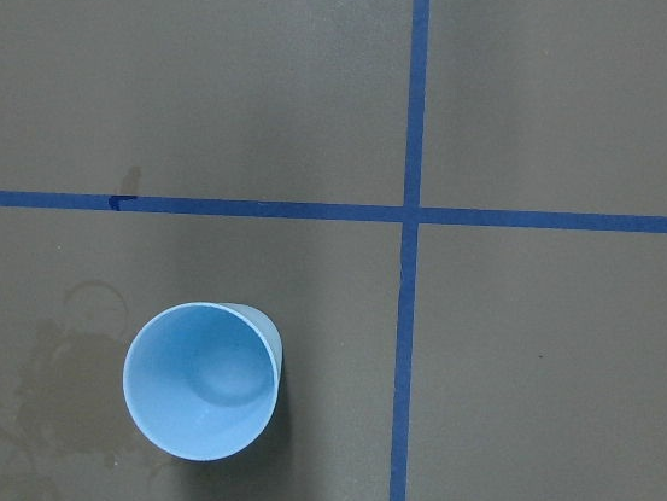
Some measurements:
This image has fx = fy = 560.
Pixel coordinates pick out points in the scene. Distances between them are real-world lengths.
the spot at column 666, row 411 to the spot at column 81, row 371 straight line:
14.4 in.
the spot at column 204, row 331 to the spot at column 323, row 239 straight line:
3.7 in.
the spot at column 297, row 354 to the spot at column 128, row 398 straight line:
4.3 in.
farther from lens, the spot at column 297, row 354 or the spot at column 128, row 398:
The spot at column 297, row 354.
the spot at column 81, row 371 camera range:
14.1 in.
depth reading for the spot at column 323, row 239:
13.7 in.
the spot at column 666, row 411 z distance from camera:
13.4 in.
